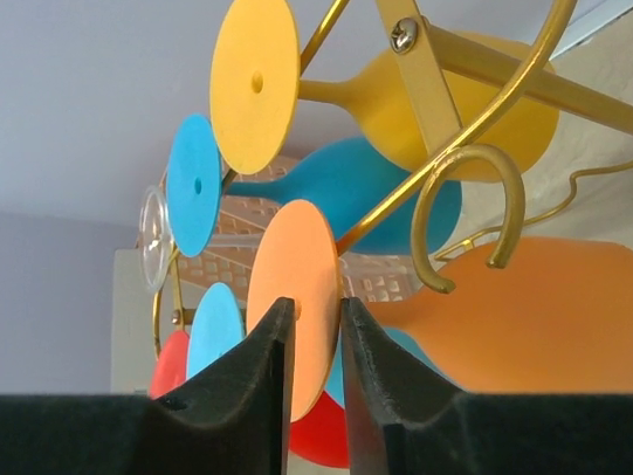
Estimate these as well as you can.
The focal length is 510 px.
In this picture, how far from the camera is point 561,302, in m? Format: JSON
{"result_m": 0.196}
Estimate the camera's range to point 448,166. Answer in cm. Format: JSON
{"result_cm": 12.2}
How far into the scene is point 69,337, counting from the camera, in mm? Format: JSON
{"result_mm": 824}
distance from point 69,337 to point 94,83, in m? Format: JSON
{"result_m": 0.476}
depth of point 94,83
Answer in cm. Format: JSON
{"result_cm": 51.8}
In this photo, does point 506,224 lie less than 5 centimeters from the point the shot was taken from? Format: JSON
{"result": false}
